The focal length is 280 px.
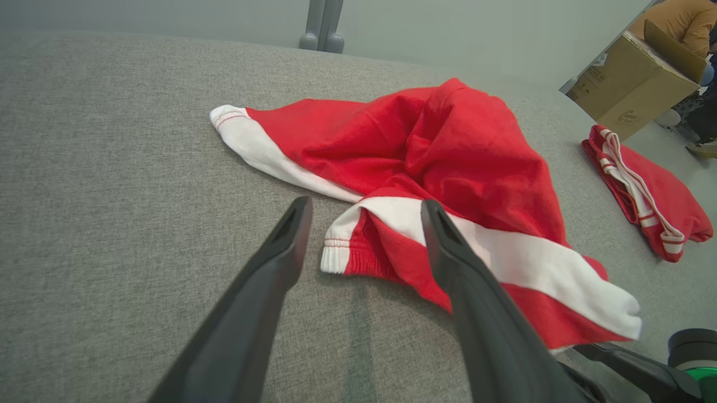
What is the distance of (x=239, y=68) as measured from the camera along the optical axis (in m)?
0.239

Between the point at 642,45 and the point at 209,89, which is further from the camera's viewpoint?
the point at 642,45

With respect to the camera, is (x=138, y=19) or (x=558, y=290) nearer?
(x=558, y=290)

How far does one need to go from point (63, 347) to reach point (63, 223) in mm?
61

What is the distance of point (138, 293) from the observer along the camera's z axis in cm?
12.6

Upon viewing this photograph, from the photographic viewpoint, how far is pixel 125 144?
164 mm

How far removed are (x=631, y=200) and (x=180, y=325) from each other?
434 millimetres

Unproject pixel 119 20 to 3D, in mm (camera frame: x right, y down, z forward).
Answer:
(-373, -270, 408)

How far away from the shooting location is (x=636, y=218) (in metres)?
0.288

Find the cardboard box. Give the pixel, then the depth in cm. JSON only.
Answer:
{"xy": [633, 83], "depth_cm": 86.4}

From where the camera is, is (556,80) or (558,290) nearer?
(558,290)

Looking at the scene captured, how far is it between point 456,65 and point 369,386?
0.787 m

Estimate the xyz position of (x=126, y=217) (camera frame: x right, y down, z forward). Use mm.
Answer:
(-122, 13, 141)

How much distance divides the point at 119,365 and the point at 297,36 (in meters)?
0.576

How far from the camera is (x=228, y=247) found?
14.9 centimetres

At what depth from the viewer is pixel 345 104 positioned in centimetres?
23.1

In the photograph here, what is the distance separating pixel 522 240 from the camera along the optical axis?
152mm

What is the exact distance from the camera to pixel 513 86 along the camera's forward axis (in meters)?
0.411
